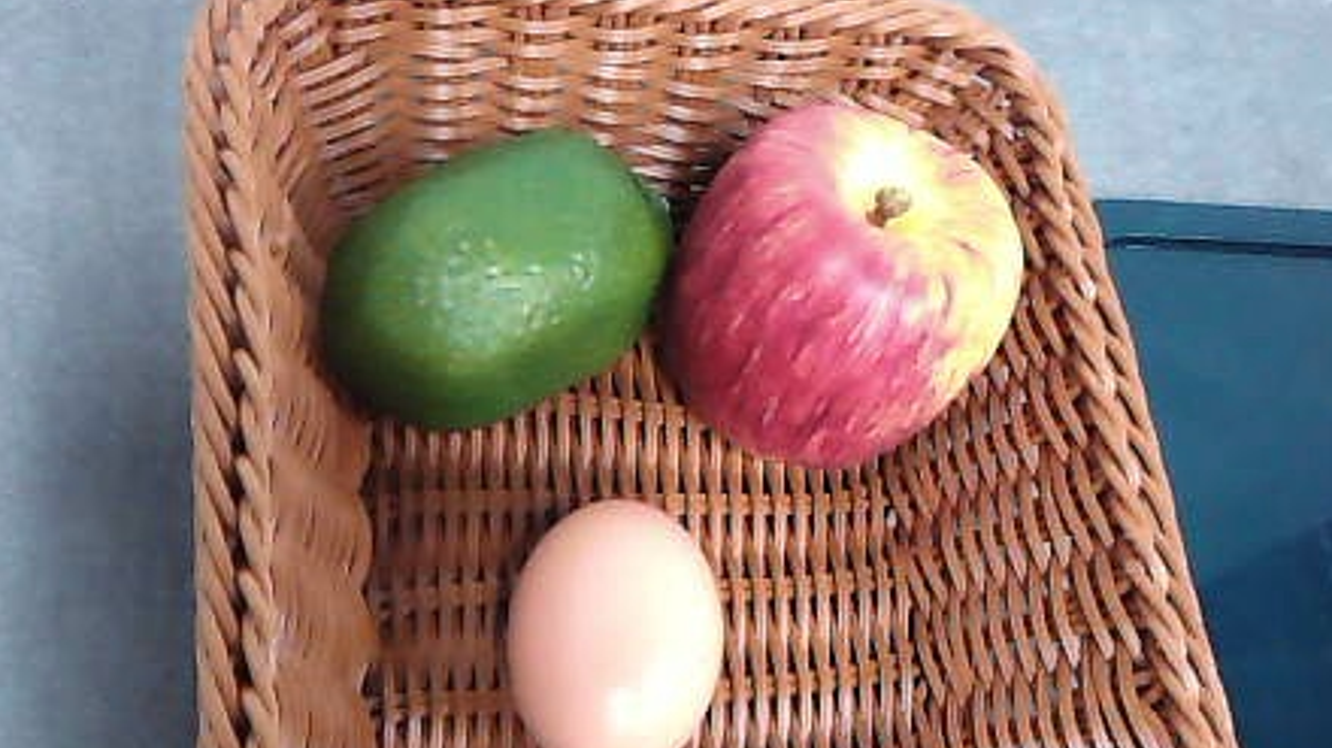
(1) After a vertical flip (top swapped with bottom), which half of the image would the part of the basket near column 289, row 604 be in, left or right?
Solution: left
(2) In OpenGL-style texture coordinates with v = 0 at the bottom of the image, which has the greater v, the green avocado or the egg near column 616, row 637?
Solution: the green avocado
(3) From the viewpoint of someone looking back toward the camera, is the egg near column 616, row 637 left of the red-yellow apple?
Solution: no
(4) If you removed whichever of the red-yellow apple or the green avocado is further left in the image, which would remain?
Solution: the red-yellow apple
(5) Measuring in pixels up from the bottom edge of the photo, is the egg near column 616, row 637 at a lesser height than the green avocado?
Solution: yes
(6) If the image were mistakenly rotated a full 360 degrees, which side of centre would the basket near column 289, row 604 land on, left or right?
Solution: left
